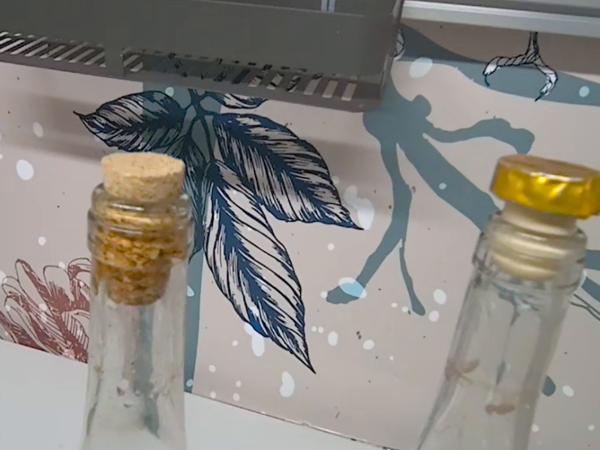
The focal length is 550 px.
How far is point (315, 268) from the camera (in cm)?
59.0
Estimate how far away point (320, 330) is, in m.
0.61
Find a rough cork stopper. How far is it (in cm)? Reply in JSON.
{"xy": [135, 218], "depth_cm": 14.0}
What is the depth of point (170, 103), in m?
0.59
